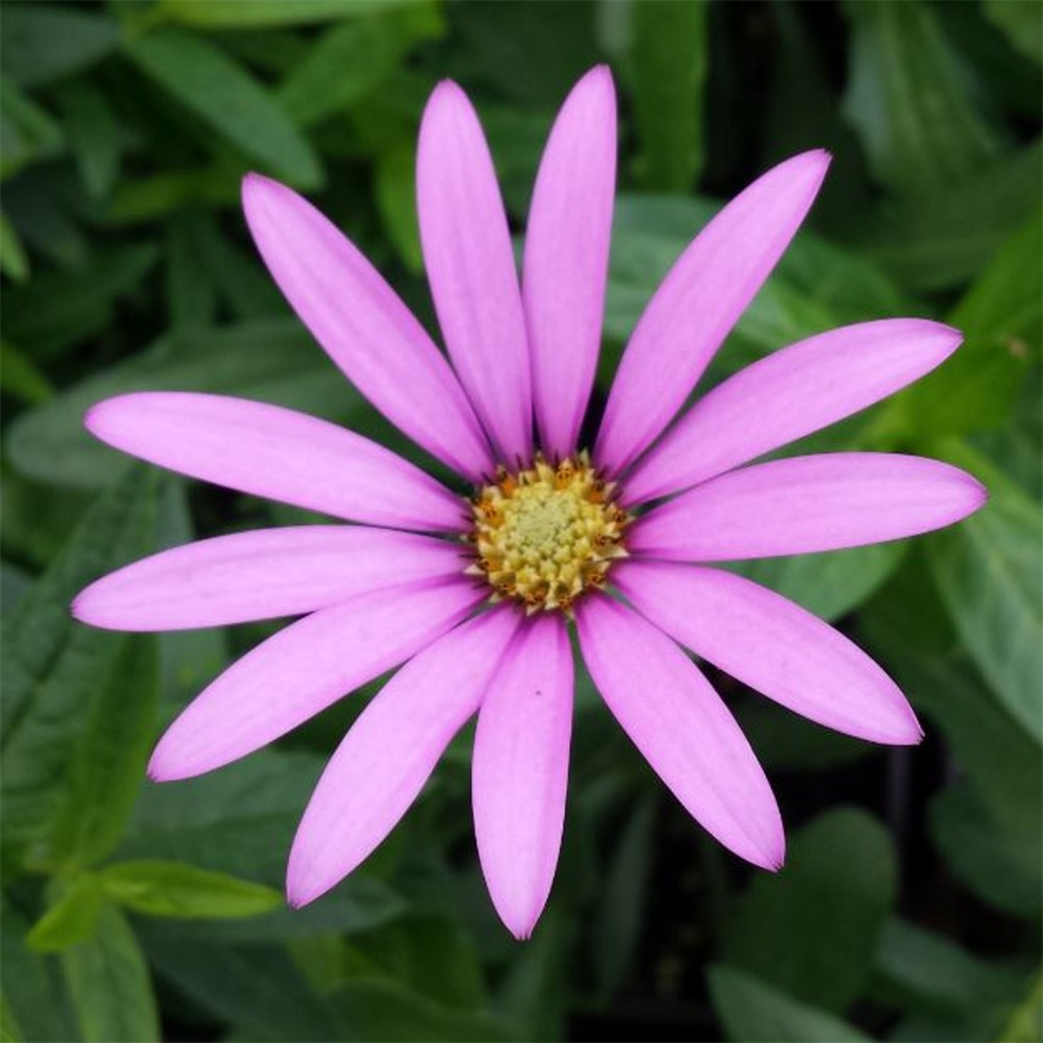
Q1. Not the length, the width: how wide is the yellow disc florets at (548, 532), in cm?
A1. approximately 1.2cm

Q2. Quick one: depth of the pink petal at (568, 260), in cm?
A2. approximately 17.7cm

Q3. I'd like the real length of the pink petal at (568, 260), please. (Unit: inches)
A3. approximately 1.1in

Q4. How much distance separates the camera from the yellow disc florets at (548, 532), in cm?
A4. approximately 19.7cm

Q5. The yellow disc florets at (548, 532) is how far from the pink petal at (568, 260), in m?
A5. approximately 0.028m

